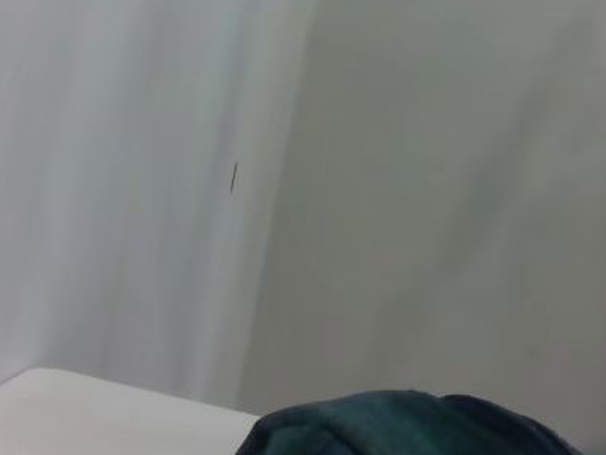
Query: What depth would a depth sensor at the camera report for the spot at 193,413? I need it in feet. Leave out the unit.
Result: 2.6
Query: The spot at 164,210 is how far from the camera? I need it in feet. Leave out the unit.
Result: 3.5
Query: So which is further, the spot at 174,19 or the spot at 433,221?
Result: spot at 433,221
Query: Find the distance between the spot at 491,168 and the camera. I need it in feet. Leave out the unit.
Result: 5.5
